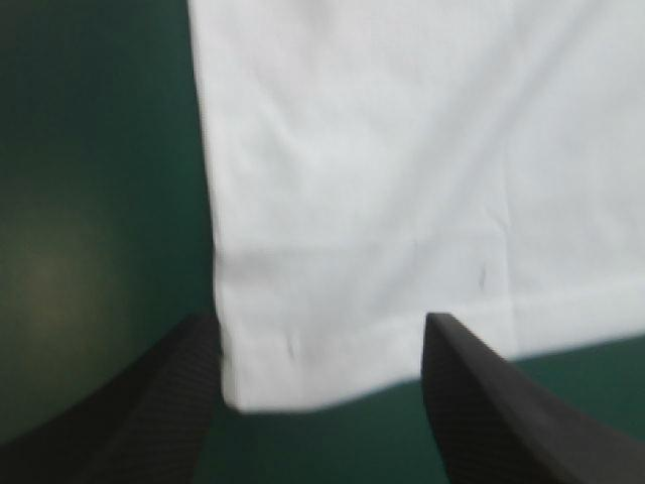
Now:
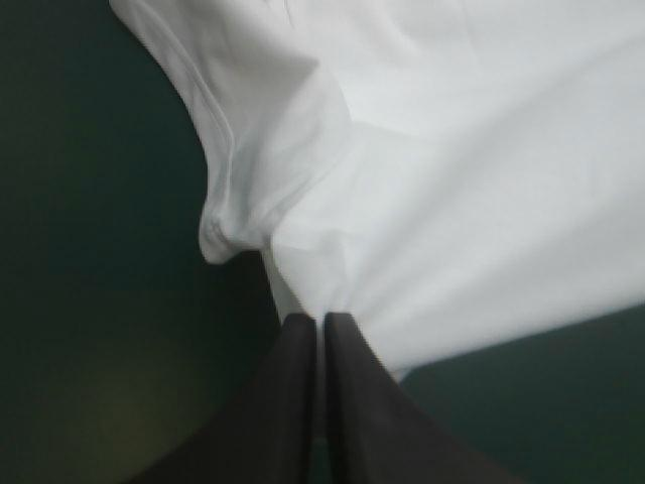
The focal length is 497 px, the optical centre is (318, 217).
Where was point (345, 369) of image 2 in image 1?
on the gripper
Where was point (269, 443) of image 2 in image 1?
on the gripper
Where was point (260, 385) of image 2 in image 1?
on the gripper
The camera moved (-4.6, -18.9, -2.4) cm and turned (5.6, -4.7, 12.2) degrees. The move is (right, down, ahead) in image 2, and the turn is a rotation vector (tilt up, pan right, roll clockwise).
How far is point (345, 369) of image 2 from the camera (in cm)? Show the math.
In image 1: it moves with the camera, so can't triangulate
Estimated depth ≈ 8.9 cm
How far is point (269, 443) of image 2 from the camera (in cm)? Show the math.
In image 1: it moves with the camera, so can't triangulate
Estimated depth ≈ 6.7 cm
